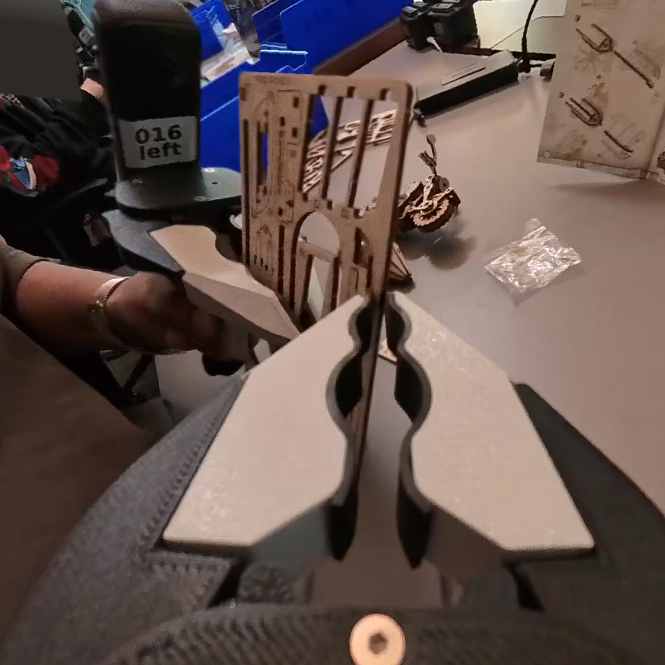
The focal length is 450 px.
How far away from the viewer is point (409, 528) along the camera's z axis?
0.246ft

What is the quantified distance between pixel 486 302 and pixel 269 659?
0.999 ft

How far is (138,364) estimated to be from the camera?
65.4cm

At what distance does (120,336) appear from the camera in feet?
1.107

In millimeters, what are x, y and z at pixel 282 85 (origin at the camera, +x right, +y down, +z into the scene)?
(-14, -75, 140)

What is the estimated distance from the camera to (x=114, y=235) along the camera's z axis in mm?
226

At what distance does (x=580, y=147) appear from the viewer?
35.0 cm

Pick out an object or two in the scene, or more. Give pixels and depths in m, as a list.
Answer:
- small finished motorbike [427,199]: 0.378 m
- plastic bag [532,259]: 0.323 m

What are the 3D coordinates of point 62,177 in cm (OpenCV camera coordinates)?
(-62.1, -36.6, 114.5)

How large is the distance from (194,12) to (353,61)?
104.0 centimetres

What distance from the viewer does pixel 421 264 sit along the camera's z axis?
15.17 inches

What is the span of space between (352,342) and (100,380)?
43.2 centimetres

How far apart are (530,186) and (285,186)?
0.308m

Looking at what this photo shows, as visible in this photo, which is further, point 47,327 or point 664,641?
point 47,327

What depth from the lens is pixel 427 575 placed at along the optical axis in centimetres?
22.0

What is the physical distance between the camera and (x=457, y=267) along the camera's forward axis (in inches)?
14.27
